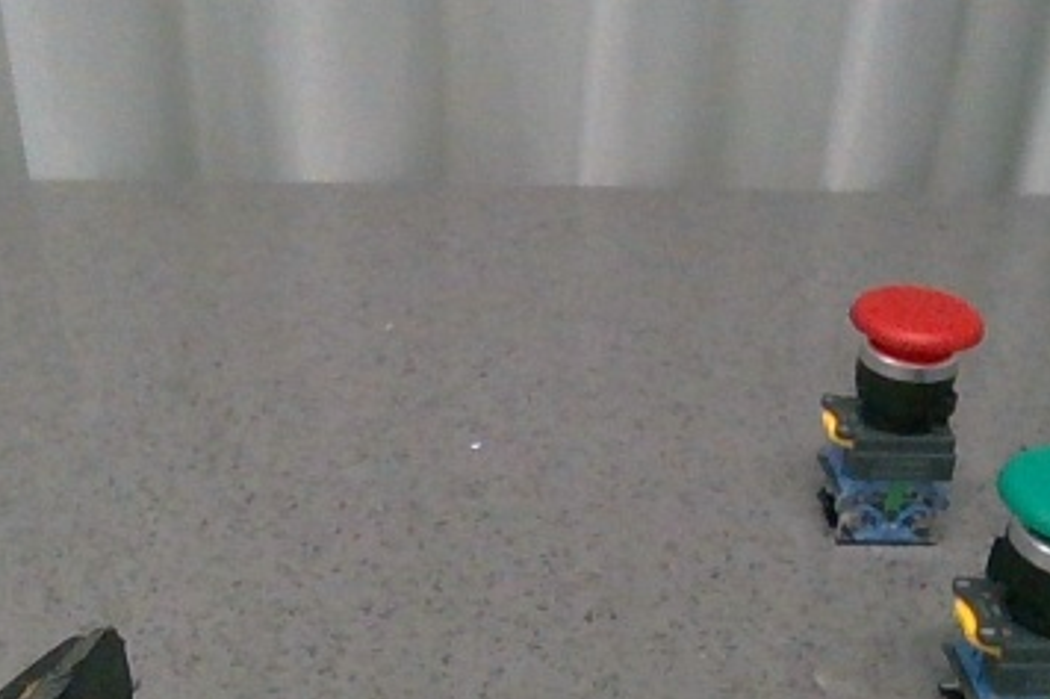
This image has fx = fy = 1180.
| the red-capped button distance to camera | 13 inches. |
